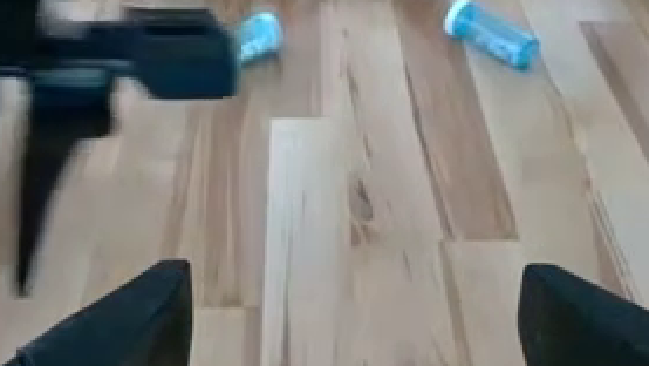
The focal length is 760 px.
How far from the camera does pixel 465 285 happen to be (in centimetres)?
37.5

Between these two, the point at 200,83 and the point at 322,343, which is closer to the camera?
the point at 200,83

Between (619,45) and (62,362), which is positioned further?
(619,45)

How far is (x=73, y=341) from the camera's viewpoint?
7.7cm

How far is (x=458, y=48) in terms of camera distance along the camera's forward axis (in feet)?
1.725

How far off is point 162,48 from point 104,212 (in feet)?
0.620

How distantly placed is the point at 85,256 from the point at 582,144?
289mm

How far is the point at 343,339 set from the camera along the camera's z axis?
0.349 m

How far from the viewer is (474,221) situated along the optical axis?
0.406 meters

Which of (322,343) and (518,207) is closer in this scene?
(322,343)

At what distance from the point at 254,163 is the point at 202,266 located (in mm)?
80

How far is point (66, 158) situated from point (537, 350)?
180 millimetres

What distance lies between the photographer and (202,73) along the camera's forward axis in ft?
0.787

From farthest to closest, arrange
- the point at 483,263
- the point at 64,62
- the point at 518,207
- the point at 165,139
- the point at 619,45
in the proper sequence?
1. the point at 619,45
2. the point at 165,139
3. the point at 518,207
4. the point at 483,263
5. the point at 64,62

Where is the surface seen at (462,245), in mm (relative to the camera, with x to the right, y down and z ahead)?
(71, 32, 393)

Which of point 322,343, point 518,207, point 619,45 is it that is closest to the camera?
point 322,343

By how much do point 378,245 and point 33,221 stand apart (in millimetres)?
188

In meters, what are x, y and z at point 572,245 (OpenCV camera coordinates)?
(0.127, 0.032, 0.395)

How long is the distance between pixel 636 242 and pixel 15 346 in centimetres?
31.0

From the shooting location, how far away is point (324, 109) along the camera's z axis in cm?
47.4

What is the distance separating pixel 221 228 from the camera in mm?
397

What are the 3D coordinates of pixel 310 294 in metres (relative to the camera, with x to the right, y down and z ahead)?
(-0.007, 0.053, 0.367)

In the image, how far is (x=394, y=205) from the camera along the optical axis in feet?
1.357
